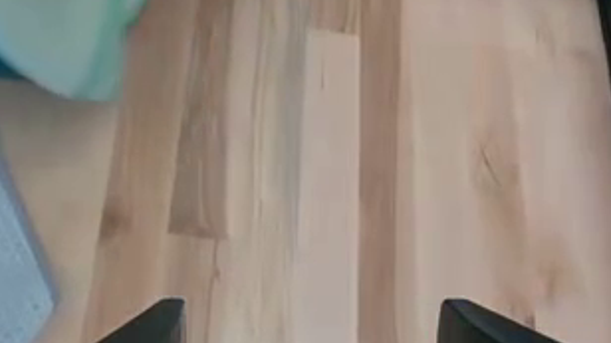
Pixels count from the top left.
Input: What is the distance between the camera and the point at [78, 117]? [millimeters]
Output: 432 millimeters.
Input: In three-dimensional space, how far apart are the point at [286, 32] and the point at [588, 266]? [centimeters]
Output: 28.8 centimeters.
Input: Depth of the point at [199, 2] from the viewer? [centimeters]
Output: 49.7 centimeters.
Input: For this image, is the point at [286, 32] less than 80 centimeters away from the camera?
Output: Yes.
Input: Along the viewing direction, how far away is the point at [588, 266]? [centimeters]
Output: 49.1 centimeters.
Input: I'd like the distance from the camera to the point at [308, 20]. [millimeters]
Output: 517 millimeters.
